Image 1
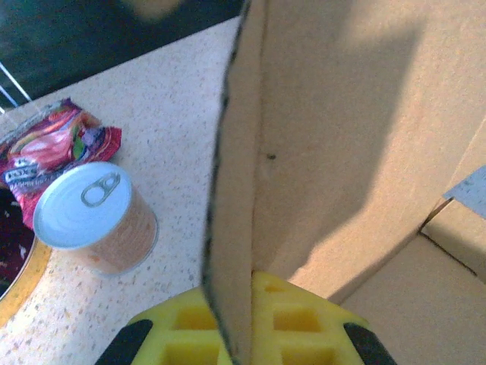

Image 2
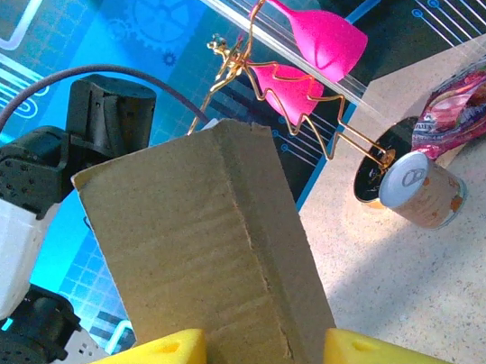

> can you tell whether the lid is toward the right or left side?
right
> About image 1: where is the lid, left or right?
left
